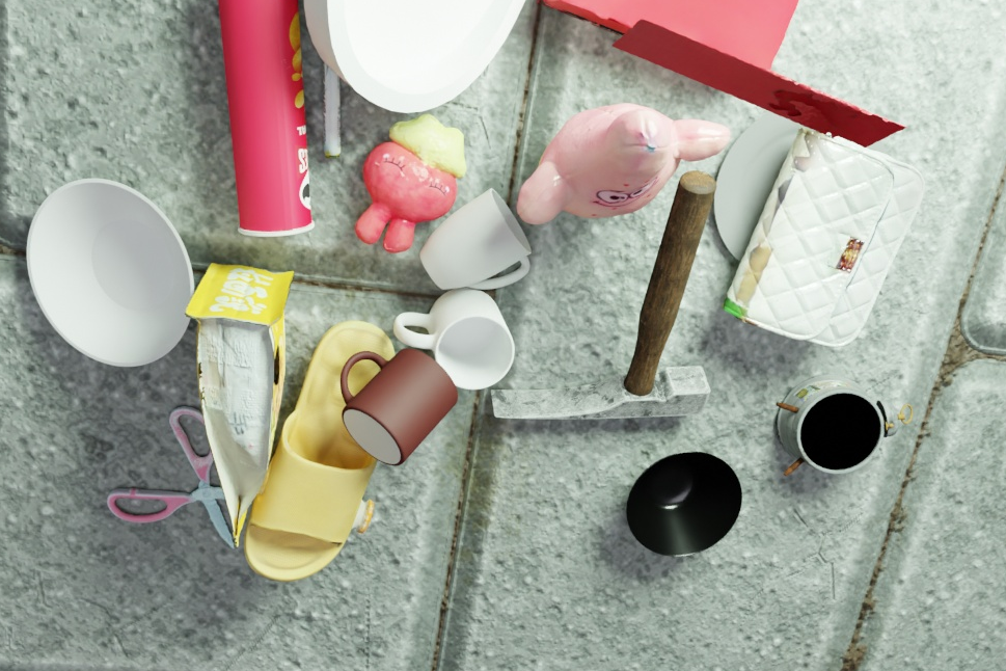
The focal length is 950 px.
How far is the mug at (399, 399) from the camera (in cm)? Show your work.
Edge pixels: (343, 396), (458, 396)
Physical size across the view ≈ 10.7 cm
Apparent size = 458 - 343 = 115 px
Distance from the camera = focal length × physical size / apparent size = 950 × 10.7 / 115 = 88.4 cm
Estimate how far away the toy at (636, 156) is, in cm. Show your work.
Edge pixels: (535, 168), (728, 144)
Physical size across the view ≈ 16.3 cm
Apparent size = √((728 - 535)² + (168 - 144)²) = 194 px
Distance from the camera = focal length × physical size / apparent size = 950 × 16.3 / 194 = 79.8 cm
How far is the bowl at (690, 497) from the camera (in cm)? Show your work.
Edge pixels: (626, 501), (742, 501)
Physical size across the view ≈ 12.4 cm
Apparent size = 742 - 626 = 116 px
Distance from the camera = focal length × physical size / apparent size = 950 × 12.4 / 116 = 101.6 cm
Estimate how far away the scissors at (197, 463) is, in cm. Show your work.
Edge pixels: (177, 407), (235, 547)
Physical size across the view ≈ 15.6 cm
Apparent size = √((235 - 177)² + (547 - 407)²) = 152 px
Distance from the camera = focal length × physical size / apparent size = 950 × 15.6 / 152 = 97.5 cm
